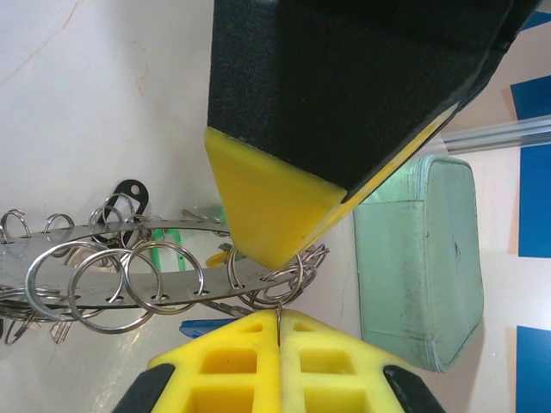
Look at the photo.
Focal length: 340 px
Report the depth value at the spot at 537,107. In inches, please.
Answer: Roughly 25.5 in
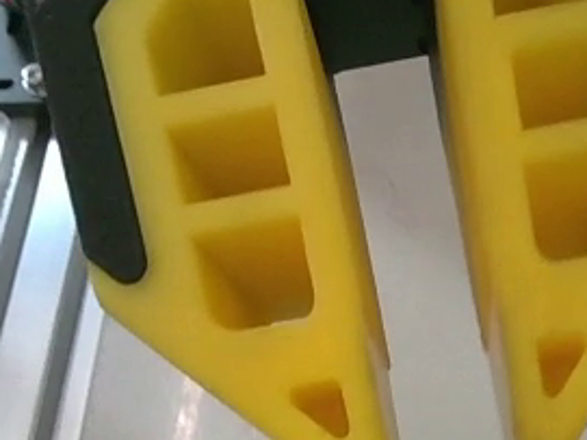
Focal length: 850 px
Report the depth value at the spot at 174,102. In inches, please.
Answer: Roughly 3.4 in
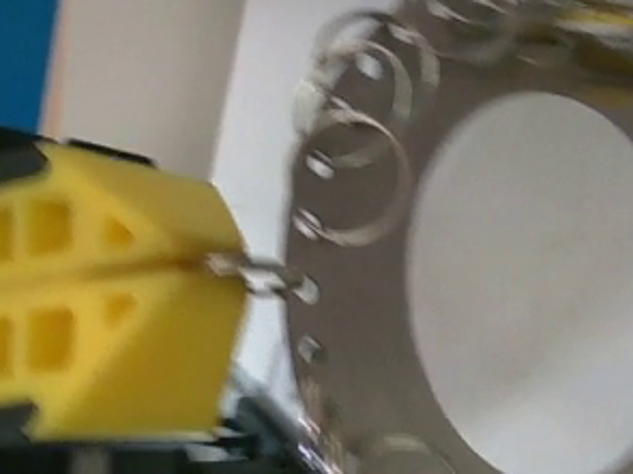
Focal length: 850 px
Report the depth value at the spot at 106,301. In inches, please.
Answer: Roughly 5.3 in
